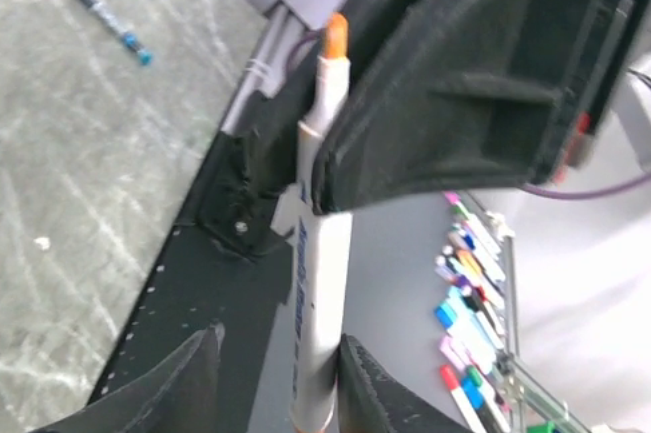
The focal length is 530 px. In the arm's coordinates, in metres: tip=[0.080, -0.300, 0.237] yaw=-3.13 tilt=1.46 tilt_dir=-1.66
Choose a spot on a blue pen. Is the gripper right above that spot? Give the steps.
Blue pen: pixel (103, 12)
Spot straight below the gripper: (278, 344)
Offset right in the picture ≈ -0.038 m
Offset up in the picture ≈ 0.364 m
Picture right, in the arm's axes = (cos(yaw), sin(yaw)) = (cos(-3.13), sin(-3.13)) = (-1.000, -0.012)
Picture up, in the arm's axes = (-sin(yaw), cos(yaw)) = (0.012, -1.000)
Move = offset right × picture right + offset up × picture up = -0.038 × (-1.000, -0.012) + 0.364 × (0.012, -1.000) = (0.042, -0.364) m
Target = tip + move = (0.080, -0.300) + (0.042, -0.364) = (0.122, -0.664) m
Distance to move = √(0.042² + (-0.364)²) = 0.366 m
Lined up (within 0.02 m)? 0.366 ≥ 0.02, so no
